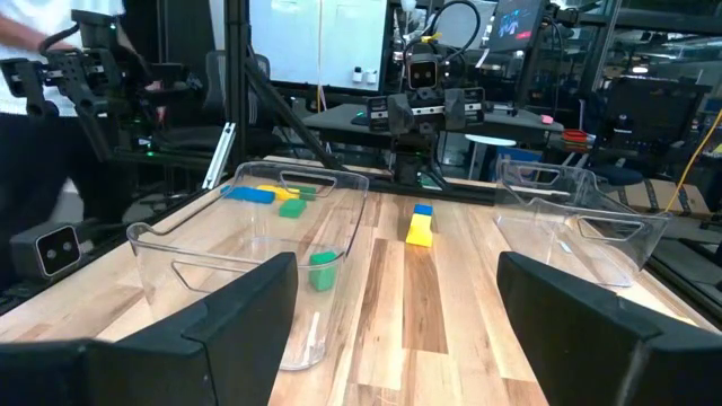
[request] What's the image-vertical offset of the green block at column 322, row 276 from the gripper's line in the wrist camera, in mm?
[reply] 161 millimeters down
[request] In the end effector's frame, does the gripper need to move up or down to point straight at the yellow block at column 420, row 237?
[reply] down
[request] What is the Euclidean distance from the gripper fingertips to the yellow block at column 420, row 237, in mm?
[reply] 444 millimeters
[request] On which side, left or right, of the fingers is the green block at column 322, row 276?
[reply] left
